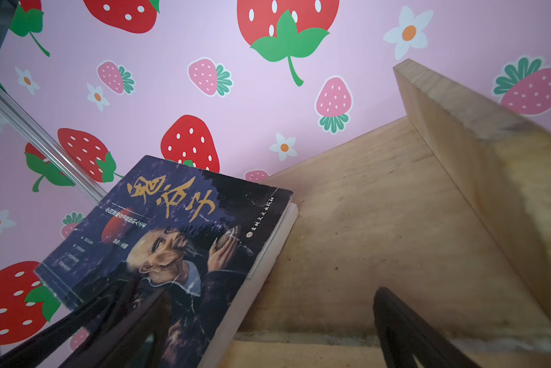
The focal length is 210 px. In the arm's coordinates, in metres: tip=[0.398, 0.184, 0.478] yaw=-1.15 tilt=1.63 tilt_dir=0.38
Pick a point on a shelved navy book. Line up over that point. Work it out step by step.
Shelved navy book: at (188, 228)
Where the gripper would land: (314, 354)
Offset right in the image: about -0.065 m
Offset up in the image: about 0.074 m
Image right, in the arm's axes = (cos(yaw), sin(yaw)) = (cos(-1.15), sin(-1.15)) = (0.408, -0.913)
Image up, in the arm's axes = (-sin(yaw), cos(yaw)) = (0.913, 0.408)
Move = offset right * image right + offset up * image up = -0.065 * (0.408, -0.913) + 0.074 * (0.913, 0.408) = (0.041, 0.090) m
New position = tip + move = (0.398, 0.184) + (0.041, 0.090) = (0.439, 0.274) m
Distance to move = sqrt(0.041^2 + 0.090^2) = 0.099 m
Lined up before moving (within 0.02 m)? 0.099 >= 0.02, so no
